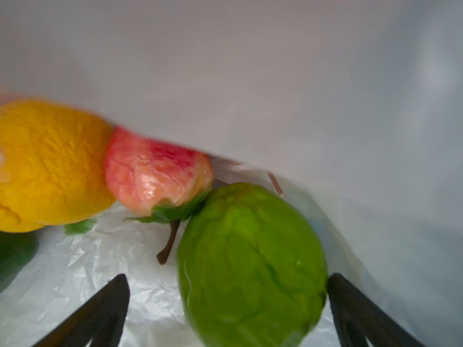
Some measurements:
How far sideways must you move the gripper to be aligned with the bright green fruit at pixel (251, 265) (cm)?
right by 0.9 centimetres
How far sideways must you move the gripper to be aligned with the yellow-orange fruit at pixel (29, 164) (cm)?
left by 8.4 centimetres
Up or down, and how much, to bring the fingers in line with the yellow-orange fruit at pixel (29, 164) in the wrist camera picture (cm)?
up by 5.3 centimetres
How far must the jaws travel forward to reach the level of the yellow-orange fruit at pixel (29, 164) (cm)?
1.3 centimetres
The bright green fruit at pixel (251, 265): how far above or below the gripper axis, as the wrist camera sees it (cm)?
up by 1.8 centimetres
